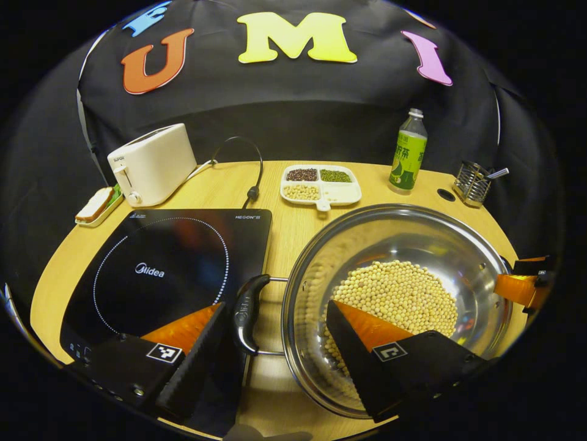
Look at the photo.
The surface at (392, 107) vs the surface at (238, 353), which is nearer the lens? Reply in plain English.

Looks like the surface at (238, 353).

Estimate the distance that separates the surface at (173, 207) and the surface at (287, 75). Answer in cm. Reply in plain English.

I get 51.8 cm.

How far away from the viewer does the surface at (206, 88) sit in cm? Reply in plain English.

It's roughly 42.5 cm from the lens.

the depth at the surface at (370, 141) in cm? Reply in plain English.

Depth: 56.1 cm.

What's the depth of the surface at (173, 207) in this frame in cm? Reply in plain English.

I'd estimate 36.9 cm.

